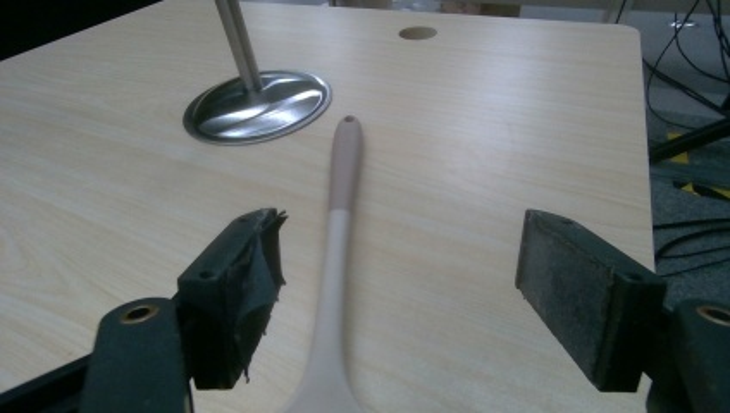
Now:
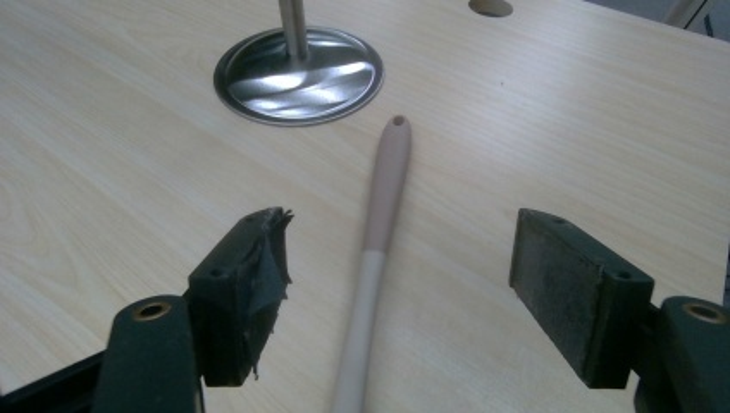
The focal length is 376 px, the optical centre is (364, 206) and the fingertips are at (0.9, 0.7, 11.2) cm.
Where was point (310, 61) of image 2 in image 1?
[266, 93]
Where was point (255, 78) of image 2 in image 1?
[220, 115]
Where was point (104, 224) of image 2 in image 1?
[92, 243]
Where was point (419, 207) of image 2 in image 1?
[378, 181]
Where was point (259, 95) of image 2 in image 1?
[225, 126]
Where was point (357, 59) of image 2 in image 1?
[306, 88]
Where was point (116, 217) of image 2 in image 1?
[102, 236]
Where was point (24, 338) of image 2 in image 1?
[19, 345]
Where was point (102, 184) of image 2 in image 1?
[88, 214]
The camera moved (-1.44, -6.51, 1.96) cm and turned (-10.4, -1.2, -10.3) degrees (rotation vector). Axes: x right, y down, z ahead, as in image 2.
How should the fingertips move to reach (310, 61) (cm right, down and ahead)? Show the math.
Match in image 1: (266, 93)
Lens distortion: small
With the camera's turn undone = (266, 93) rotated by (10.4, 1.2, 10.3) degrees = (297, -2)
Disparity in y = -2 − 61 = -63 px
Pixels from centre = -2 − 206 = -208 px
Depth = (focal length × move down − pixels from centre × move ahead) / disparity = (376 × (-6.51) − (-208) × 1.96) / (-63) = (-2447.76 − (-407.68)) / (-63) = -2040.08 / (-63) = 32.4 cm
Right of the camera = (x − centre x) × depth / focal length = (310 − 364) × 32.4 / 376 = -4.7 cm
Down from the camera = (y − centre y) × depth / focal length = (61 − 206) × 32.4 / 376 = -12.5 cm
Offset = (right, down, depth) − fingertips = (-4.7, -12.5, 32.4) − (0.9, 0.7, 11.2) = (-5.6, -13.2, 21.2) cm
Would the fingertips close on that exact spot? no
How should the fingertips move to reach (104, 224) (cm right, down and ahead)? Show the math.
Match in image 1: (92, 243)
Lens distortion: small
With the camera's turn undone = (92, 243) rotated by (10.4, 1.2, 10.3) degrees = (105, 126)
Disparity in y = 126 − 224 = -98 px
Pixels from centre = 126 − 206 = -80 px
Depth = (focal length × move down − pixels from centre × move ahead) / disparity = (376 × (-6.51) − (-80) × 1.96) / (-98) = (-2447.76 − (-156.8)) / (-98) = -2290.96 / (-98) = 23.4 cm
Right of the camera ≈ -16.4 cm
Down from the camera ≈ 1.2 cm
Offset = (right, down, depth) − fingertips = (-16.4, 1.2, 23.4) − (0.9, 0.7, 11.2) = (-17.3, 0.5, 12.2) cm
Would the fingertips close on that exact spot? no
